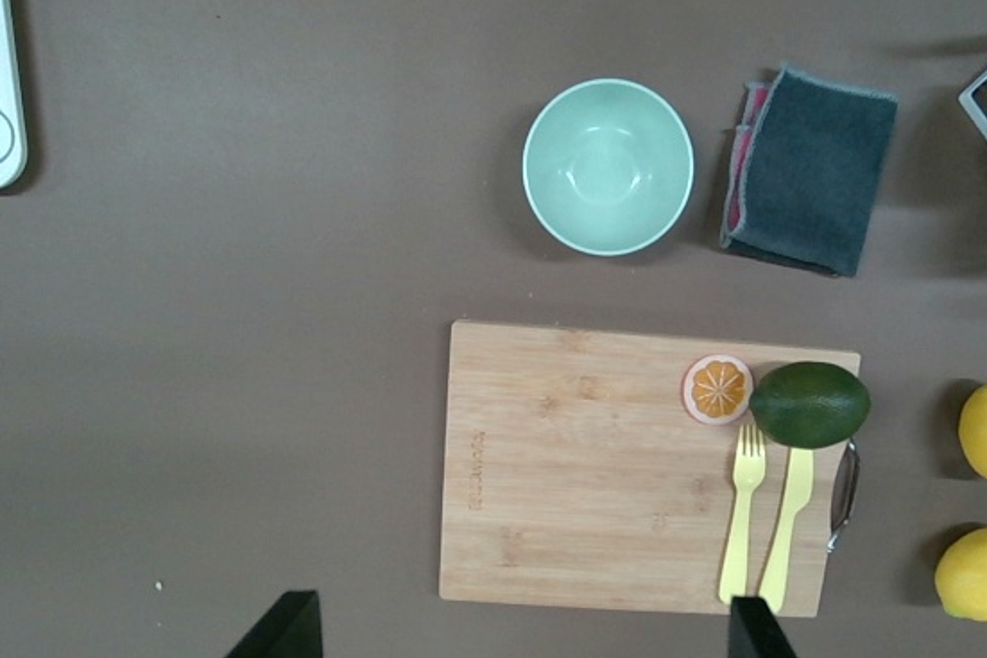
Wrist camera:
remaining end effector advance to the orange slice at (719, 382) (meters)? 0.39 meters.
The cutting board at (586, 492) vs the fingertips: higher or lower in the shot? Higher.
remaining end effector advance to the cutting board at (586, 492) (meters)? 0.40 meters.
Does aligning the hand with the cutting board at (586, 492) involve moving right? Yes.
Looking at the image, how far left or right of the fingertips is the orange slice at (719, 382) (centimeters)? Right by 13 centimeters.
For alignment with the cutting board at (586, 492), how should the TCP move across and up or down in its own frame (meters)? Right by 0.02 meters and down by 0.10 meters.
